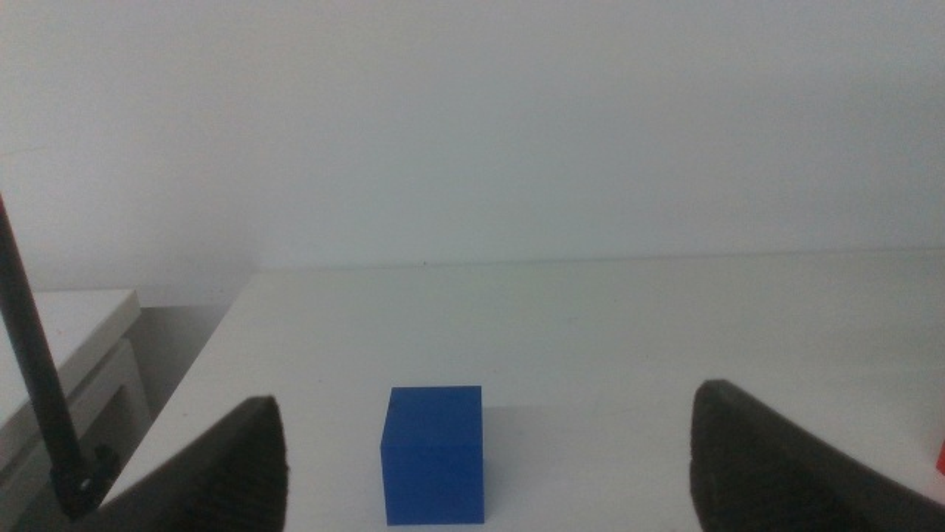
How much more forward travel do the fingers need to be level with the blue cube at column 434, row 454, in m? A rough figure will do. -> Roughly 0.17m.
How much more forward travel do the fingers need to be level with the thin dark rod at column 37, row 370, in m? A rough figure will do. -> Roughly 0.26m.
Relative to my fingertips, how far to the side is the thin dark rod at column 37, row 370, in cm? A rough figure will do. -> For the thin dark rod at column 37, row 370: 27cm left.
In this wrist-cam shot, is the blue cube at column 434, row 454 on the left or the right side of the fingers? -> I'm going with left.
